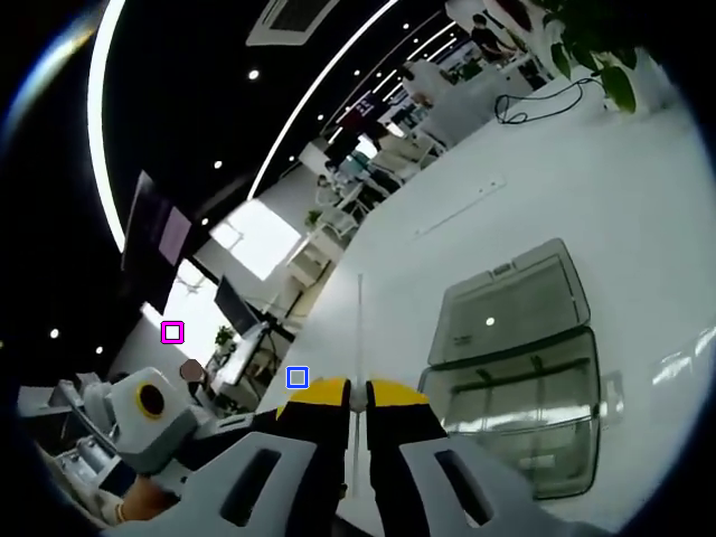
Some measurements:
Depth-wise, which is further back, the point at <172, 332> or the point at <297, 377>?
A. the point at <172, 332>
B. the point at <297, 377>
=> A
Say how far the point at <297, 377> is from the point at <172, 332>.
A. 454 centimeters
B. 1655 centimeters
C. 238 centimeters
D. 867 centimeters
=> A
